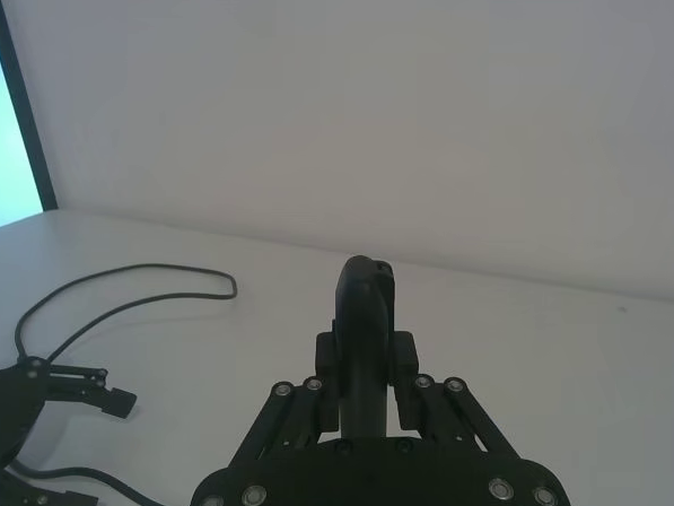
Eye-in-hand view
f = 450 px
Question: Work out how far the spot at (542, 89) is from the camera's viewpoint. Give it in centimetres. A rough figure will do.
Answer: About 49 cm.

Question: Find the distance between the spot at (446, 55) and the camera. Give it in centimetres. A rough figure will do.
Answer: Maybe 50 cm.

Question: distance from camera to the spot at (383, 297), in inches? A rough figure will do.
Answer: 6 in, roughly.

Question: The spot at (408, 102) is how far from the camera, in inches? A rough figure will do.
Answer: The spot at (408, 102) sits about 21 in away.

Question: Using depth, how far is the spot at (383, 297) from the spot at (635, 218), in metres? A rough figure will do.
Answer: My estimate is 0.50 m.

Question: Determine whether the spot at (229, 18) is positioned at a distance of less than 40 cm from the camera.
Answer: no

